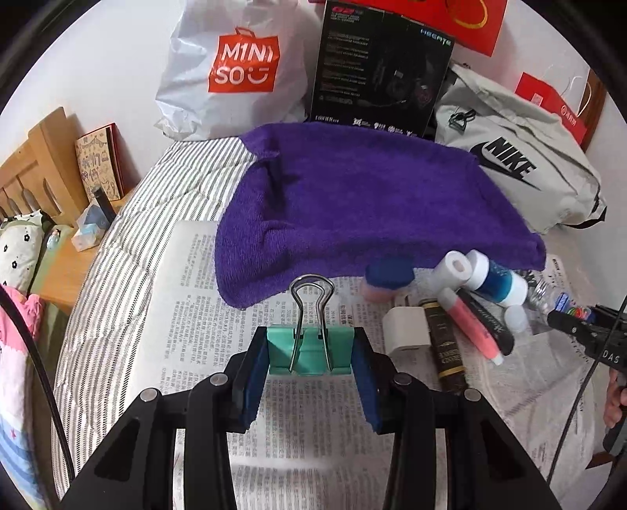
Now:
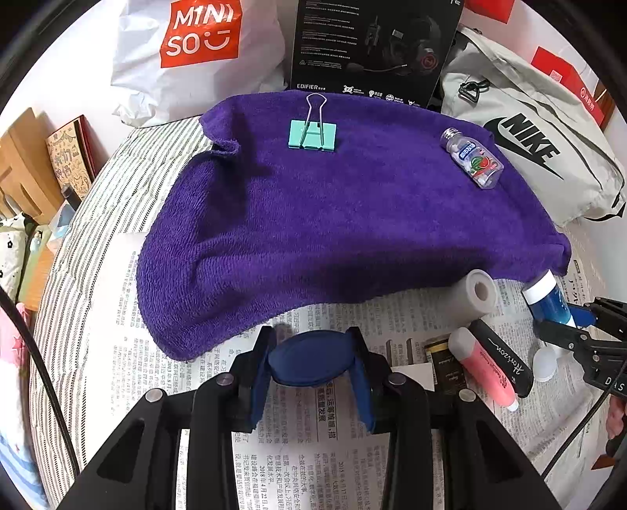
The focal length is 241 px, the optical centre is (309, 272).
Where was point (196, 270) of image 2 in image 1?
[265, 236]
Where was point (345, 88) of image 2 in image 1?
[355, 121]
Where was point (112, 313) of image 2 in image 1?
[177, 278]
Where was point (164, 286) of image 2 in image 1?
[240, 245]
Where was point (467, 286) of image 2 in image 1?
[447, 261]
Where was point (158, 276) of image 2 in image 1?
[235, 239]
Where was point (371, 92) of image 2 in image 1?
[376, 124]
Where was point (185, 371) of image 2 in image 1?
[240, 317]
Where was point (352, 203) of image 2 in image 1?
[364, 209]
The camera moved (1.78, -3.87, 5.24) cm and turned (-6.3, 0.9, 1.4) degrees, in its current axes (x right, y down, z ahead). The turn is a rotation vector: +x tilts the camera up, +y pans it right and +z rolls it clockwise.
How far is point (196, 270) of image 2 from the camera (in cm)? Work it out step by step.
Same point in image 1: (265, 236)
Lens distortion: too large to triangulate
Estimated depth ≈ 9.8 cm
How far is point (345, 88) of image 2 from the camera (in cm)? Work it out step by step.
Same point in image 1: (355, 121)
Lens distortion: too large to triangulate
Estimated depth ≈ 26.4 cm
